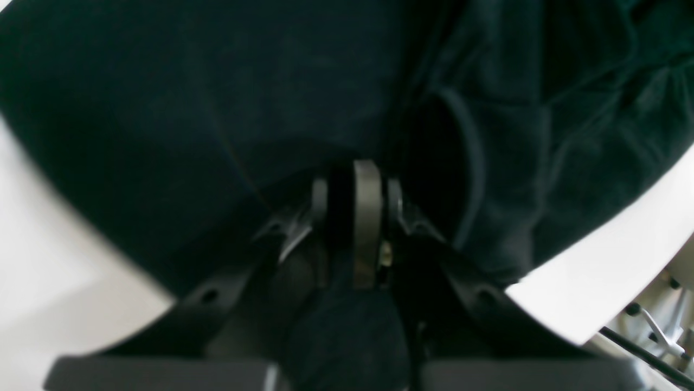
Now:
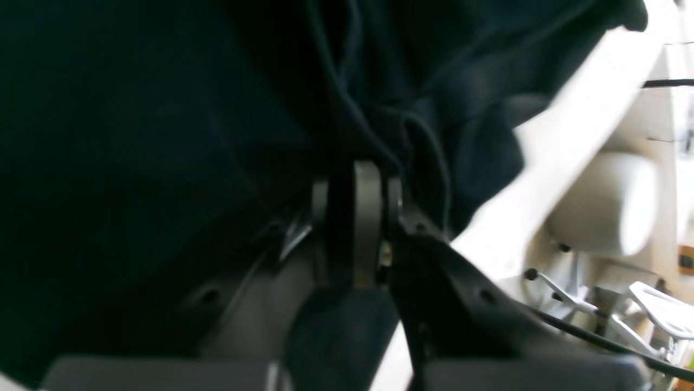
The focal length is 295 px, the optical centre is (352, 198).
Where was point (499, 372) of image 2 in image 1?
on the gripper
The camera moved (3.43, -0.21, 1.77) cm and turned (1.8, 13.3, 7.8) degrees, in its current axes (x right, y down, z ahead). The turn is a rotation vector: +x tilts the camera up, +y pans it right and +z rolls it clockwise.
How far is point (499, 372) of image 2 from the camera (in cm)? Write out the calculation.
In image 1: it moves with the camera, so can't triangulate
Estimated depth: about 3.9 cm
